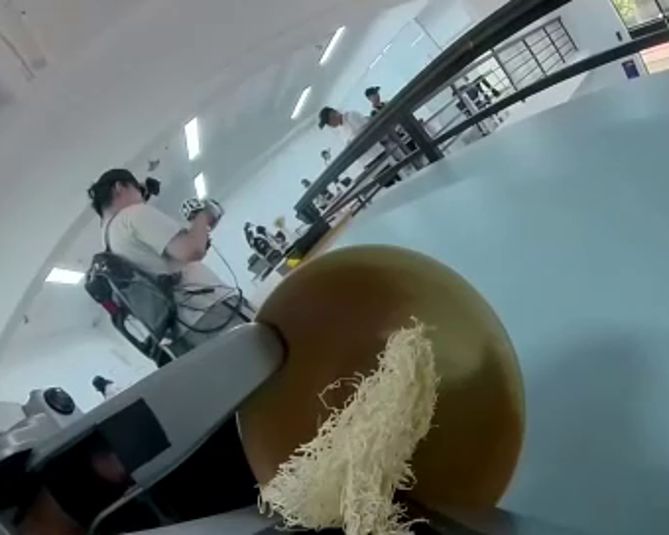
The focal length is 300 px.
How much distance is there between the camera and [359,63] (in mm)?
5623

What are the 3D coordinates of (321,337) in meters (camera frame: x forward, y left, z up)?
(0.142, 0.007, -0.034)

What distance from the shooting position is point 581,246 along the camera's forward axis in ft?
0.699

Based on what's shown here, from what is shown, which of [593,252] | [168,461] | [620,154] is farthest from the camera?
[620,154]

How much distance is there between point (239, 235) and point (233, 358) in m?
5.775

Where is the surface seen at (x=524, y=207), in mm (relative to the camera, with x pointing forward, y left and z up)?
(338, -235, 86)

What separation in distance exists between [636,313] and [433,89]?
3.470 feet

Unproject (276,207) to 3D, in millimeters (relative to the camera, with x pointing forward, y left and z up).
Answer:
(5710, 1088, 1138)

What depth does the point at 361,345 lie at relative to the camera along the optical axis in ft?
0.459

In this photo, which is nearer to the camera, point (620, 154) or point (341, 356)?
point (341, 356)

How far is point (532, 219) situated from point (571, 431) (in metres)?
0.263

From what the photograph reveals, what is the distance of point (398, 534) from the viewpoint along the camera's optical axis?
0.225ft

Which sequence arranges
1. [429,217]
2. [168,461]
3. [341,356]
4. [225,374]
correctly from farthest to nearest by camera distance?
[429,217], [341,356], [225,374], [168,461]

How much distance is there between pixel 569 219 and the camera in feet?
0.835

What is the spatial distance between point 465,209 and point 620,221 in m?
0.287

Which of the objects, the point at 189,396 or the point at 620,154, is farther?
the point at 620,154

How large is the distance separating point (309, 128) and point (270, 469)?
6.764 meters

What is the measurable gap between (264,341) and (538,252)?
0.265 m

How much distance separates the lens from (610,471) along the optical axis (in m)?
0.080

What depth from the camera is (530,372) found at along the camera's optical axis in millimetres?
163

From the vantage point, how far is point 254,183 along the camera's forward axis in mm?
5875

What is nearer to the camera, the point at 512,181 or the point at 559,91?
the point at 512,181

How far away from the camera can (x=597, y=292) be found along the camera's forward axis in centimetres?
16.6
